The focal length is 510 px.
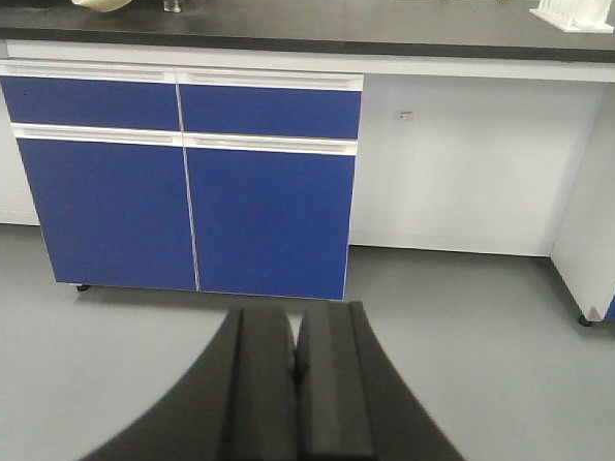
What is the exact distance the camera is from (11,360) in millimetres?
1224

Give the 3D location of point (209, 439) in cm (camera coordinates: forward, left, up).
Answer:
(6.9, 1.3, -2.8)

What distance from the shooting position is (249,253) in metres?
1.265

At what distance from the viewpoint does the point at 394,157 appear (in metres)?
1.469

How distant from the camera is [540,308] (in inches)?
56.60

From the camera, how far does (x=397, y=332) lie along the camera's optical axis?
4.408 feet

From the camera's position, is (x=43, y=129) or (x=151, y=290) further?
(x=151, y=290)

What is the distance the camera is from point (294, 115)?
106.5 cm

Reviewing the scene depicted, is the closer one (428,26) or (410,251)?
(428,26)

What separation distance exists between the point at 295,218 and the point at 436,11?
0.603 m

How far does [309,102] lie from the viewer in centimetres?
104.8

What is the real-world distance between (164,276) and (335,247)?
455mm

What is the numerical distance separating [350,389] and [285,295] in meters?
1.255

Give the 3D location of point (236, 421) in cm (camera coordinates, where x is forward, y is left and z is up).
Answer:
(8.0, 1.1, -3.0)

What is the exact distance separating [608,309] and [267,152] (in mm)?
914

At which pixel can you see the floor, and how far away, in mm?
(490, 348), 1305 mm

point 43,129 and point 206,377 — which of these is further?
point 43,129

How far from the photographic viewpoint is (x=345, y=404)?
0.265 feet
